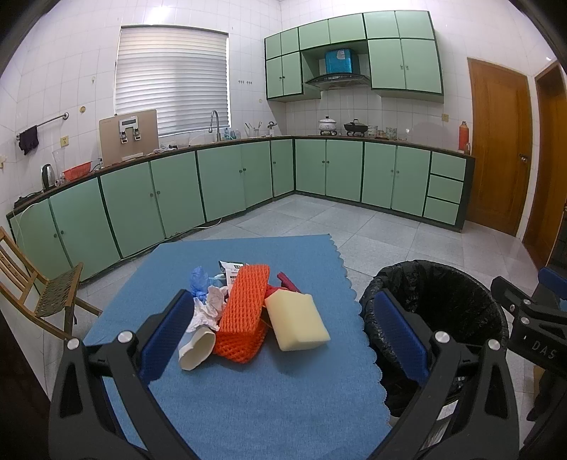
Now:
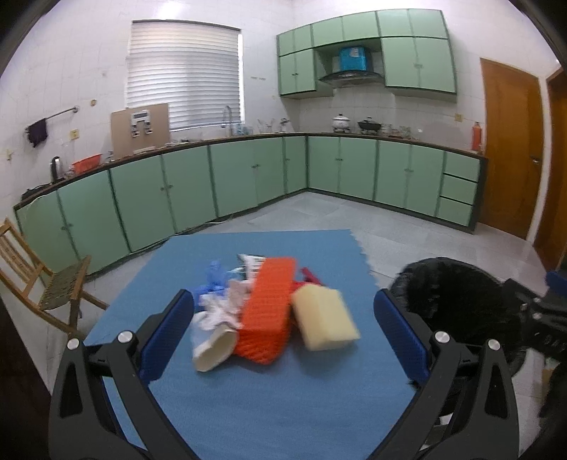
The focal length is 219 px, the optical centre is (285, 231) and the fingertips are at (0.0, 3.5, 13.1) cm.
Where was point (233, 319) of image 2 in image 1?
[212, 322]
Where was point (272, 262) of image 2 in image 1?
[248, 269]
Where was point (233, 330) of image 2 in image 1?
[212, 332]
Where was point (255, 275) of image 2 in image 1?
[233, 281]
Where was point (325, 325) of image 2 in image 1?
[295, 327]
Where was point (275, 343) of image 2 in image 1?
[251, 344]
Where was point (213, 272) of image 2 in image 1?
[195, 279]
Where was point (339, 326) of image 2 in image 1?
[309, 329]
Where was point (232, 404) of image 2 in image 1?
[213, 399]
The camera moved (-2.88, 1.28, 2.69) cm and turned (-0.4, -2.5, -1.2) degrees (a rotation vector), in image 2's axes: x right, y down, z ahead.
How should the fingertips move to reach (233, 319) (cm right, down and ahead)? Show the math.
In image 1: (212, 322)
Lens distortion: too large to triangulate
Depth by eye ≈ 28.0 cm
Right of the camera ≈ -7.3 cm
Down from the camera ≈ 12.3 cm
Offset = (right, down, depth) - fingertips = (-7.3, 12.3, 28.0) - (0.0, 3.5, 13.1) = (-7.3, 8.8, 14.9) cm
Between the fingers? no
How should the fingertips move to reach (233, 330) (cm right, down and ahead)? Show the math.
In image 1: (212, 332)
Lens distortion: too large to triangulate
Depth by eye ≈ 26.1 cm
Right of the camera ≈ -6.9 cm
Down from the camera ≈ 13.0 cm
Offset = (right, down, depth) - fingertips = (-6.9, 13.0, 26.1) - (0.0, 3.5, 13.1) = (-6.9, 9.5, 13.0) cm
Between the fingers? no
